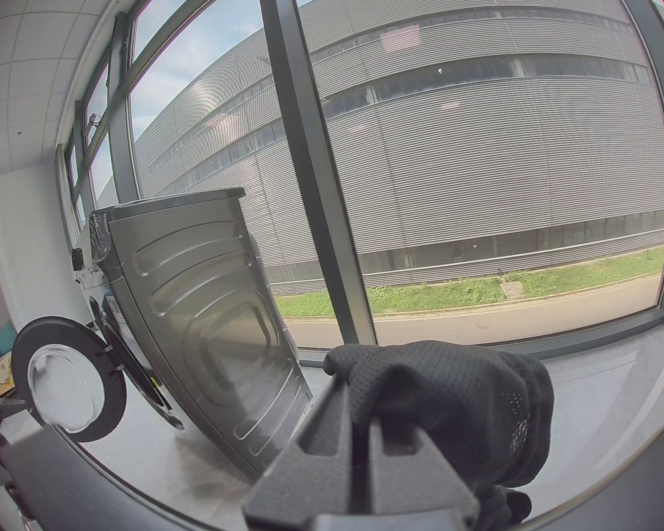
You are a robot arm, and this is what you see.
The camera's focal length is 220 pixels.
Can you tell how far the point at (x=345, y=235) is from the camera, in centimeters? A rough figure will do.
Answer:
75 centimeters.
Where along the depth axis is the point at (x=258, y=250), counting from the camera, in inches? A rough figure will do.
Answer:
25 inches.
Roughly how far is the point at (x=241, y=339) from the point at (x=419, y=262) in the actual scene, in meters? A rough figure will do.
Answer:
0.59 meters.
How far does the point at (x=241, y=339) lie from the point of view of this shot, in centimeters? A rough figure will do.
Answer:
53 centimeters.
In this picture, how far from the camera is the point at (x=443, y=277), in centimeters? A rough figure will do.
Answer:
70 centimeters.
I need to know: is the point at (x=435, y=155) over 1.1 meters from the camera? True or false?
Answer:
False.
